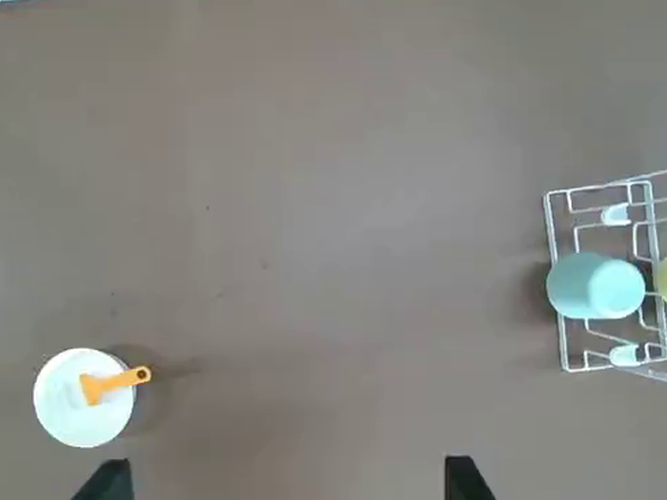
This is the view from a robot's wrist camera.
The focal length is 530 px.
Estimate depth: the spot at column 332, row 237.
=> Roughly 672 mm from the viewpoint.
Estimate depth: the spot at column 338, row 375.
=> Roughly 667 mm from the viewpoint.
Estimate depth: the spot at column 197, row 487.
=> Roughly 661 mm from the viewpoint.
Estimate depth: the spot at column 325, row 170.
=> Roughly 674 mm from the viewpoint.
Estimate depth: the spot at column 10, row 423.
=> Roughly 659 mm from the viewpoint.
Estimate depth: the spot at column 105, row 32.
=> Roughly 674 mm from the viewpoint.
